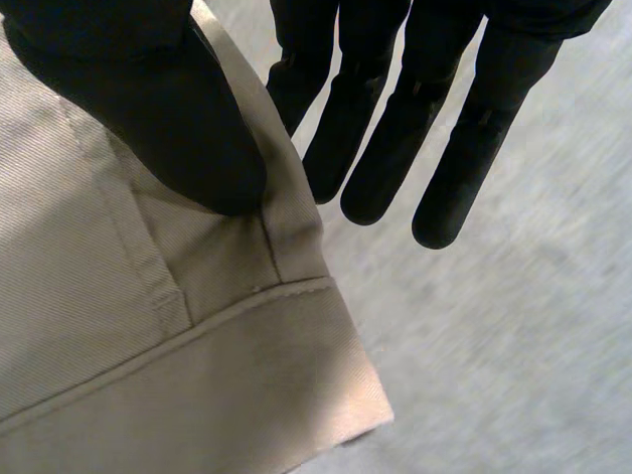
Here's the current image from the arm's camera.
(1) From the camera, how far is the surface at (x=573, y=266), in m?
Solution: 0.586 m
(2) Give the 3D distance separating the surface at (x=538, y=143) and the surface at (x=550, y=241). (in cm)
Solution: 15.4 cm
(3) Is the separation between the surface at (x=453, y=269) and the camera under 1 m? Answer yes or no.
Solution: yes
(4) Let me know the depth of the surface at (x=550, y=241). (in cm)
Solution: 59.9 cm
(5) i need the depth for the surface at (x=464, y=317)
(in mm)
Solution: 626 mm
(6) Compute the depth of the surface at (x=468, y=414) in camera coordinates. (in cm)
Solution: 61.0 cm
